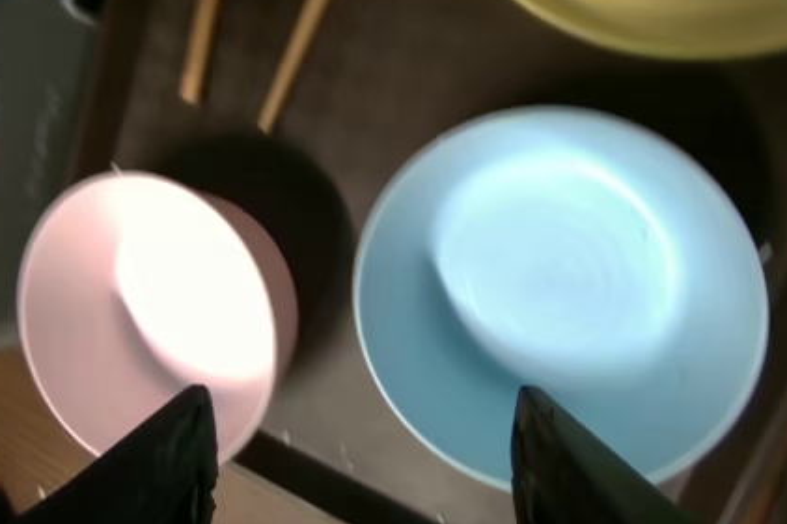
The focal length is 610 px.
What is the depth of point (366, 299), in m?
0.20
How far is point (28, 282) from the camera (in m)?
0.25
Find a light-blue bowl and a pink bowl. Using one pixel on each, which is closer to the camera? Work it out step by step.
Light-blue bowl: at (558, 273), depth: about 22.5 cm
Pink bowl: at (157, 291), depth: about 28.4 cm
Comparison: 22.5 < 28.4
Closer: light-blue bowl
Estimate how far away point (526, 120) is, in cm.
18.4
